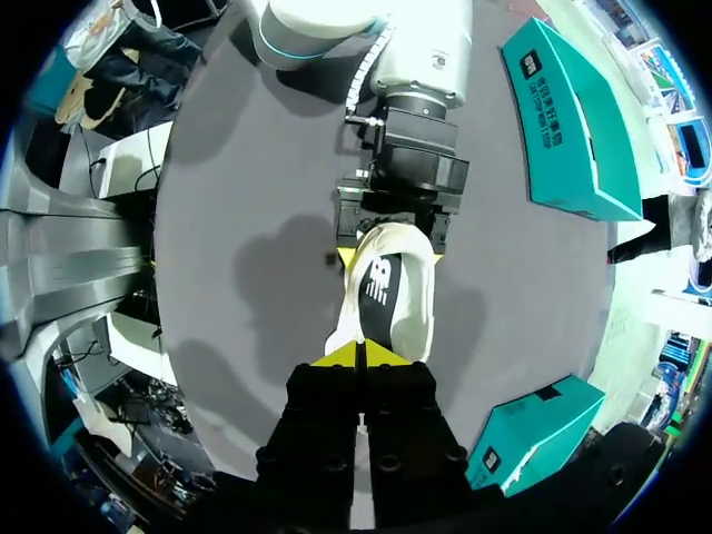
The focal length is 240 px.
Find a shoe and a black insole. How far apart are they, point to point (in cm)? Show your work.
Shoe: at (386, 308), depth ~ 27.4 cm
Black insole: at (379, 284), depth ~ 26.5 cm
Offset across the image ~ 3.2 cm
Depth offset = 27.4 - 26.5 = 0.9 cm
Distance = sqrt(offset across the image**2 + depth offset**2) = sqrt(3.2**2 + 0.9**2) = 3.3 cm
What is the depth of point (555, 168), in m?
0.251
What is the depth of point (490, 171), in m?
0.311
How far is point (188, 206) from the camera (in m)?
0.273
